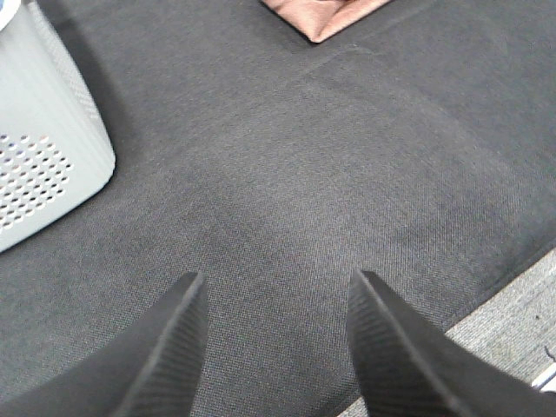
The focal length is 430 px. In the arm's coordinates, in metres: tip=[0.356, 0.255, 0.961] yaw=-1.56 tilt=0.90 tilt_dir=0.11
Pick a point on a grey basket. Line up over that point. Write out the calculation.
Grey basket: pixel (43, 166)
Where the gripper would land: (307, 387)
Gap right in the image ≈ -0.211 m
Gap up in the image ≈ 0.164 m
Image right, in the arm's axes = (cos(yaw), sin(yaw)) = (cos(-1.56), sin(-1.56)) = (0.011, -1.000)
Image up, in the arm's axes = (-sin(yaw), cos(yaw)) = (1.000, 0.011)
Move = gap right × image right + gap up × image up = -0.211 × (0.011, -1.000) + 0.164 × (1.000, 0.011) = (0.162, 0.213) m
New position = tip + move = (0.356, 0.255) + (0.162, 0.213) = (0.518, 0.468) m
Distance to move = √(0.162² + 0.213²) = 0.268 m
Lined up before the move (within 0.02 m)? 0.268 ≥ 0.02, so no
